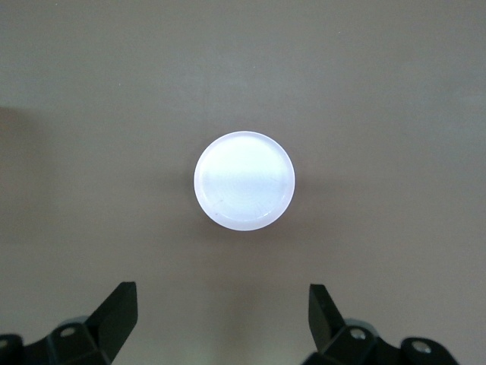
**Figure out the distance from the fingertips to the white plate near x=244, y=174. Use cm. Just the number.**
39.0

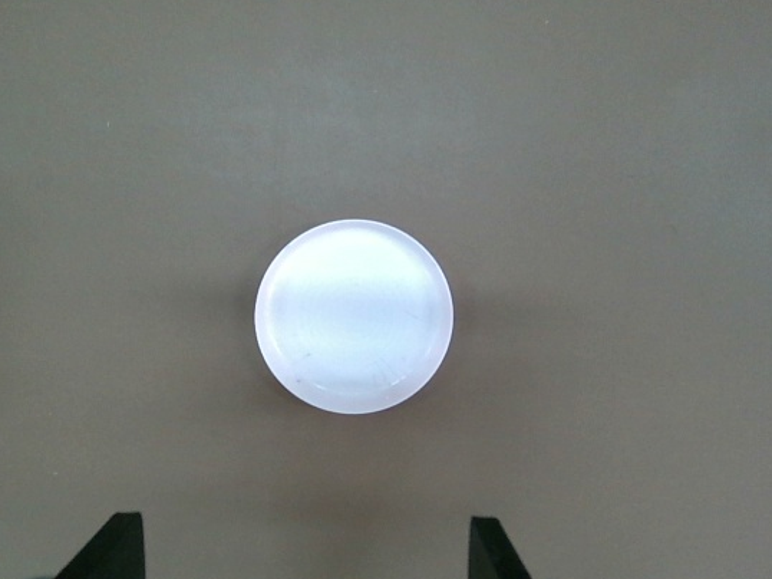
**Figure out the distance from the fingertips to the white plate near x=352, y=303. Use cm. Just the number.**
37.1

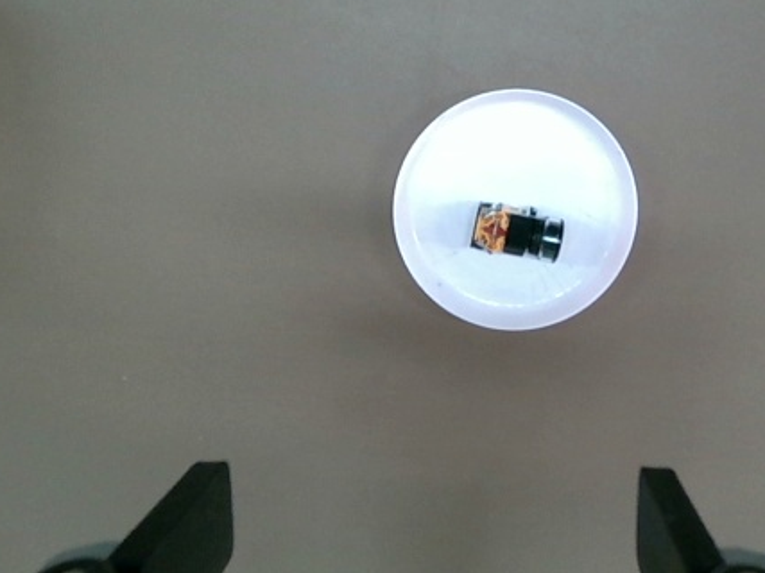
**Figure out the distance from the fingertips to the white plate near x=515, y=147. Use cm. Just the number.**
38.3

